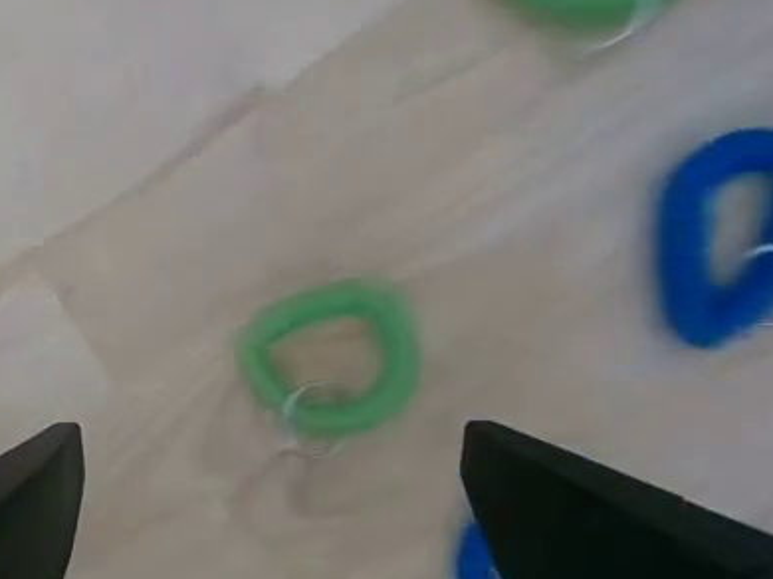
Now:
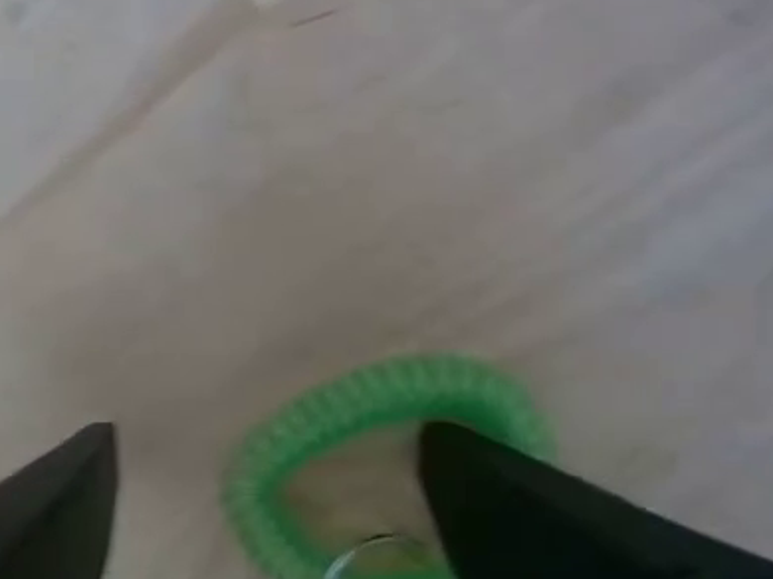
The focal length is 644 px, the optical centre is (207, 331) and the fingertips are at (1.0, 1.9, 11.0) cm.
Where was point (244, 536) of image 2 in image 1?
[247, 379]
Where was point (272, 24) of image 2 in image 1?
[279, 103]
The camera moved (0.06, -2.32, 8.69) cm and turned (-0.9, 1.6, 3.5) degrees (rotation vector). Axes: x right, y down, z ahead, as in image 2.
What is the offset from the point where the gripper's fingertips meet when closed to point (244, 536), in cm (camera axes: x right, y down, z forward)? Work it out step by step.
Match in image 1: (247, 379)
Lens distortion: small
Without the rotation = (247, 379) rotated by (0.9, -1.6, -3.5) degrees = (231, 367)
Parallax in y = 367 − 536 = -169 px
Pixels from centre = 367 − 331 = 36 px
Depth = (focal length × move down − pixels from centre × move ahead) / parallax = (644 × (-2.32) − 36 × 8.69) / (-169) = (-1494.08 − 312.84) / (-169) = -1806.92 / (-169) = 10.7 cm
Right of the camera = (x − centre x) × depth / focal length = (244 − 207) × 10.7 / 644 = 0.6 cm
Down from the camera = (y − centre y) × depth / focal length = (536 − 331) × 10.7 / 644 = 3.4 cm
From the fingertips = (right, down, depth) − fingertips = (0.6, 3.4, 10.7) − (1.0, 1.9, 11.0) = (-0.4, 1.5, -0.3) cm
Would the fingertips close on that exact spot? maybe
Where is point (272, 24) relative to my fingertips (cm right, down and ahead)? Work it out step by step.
Match in image 1: (279, 103)
Lens distortion: small
Without the rotation = (279, 103) rotated by (0.9, -1.6, -3.5) degrees = (247, 89)
Parallax in y = 89 − 24 = 65 px
Pixels from centre = 89 − 331 = -242 px
Depth = (focal length × move down − pixels from centre × move ahead) / parallax = (644 × (-2.32) − (-242) × 8.69) / 65 = (-1494.08 − (-2102.98)) / 65 = 608.9 / 65 = 9.4 cm
Right of the camera = (x − centre x) × depth / focal length = (272 − 207) × 9.4 / 644 = 0.9 cm
Down from the camera = (y − centre y) × depth / focal length = (24 − 331) × 9.4 / 644 = -4.5 cm
From the fingertips = (right, down, depth) − fingertips = (0.9, -4.5, 9.4) − (1.0, 1.9, 11.0) = (-0.1, -6.4, -1.6) cm
Would the fingertips close on that exact spot? no
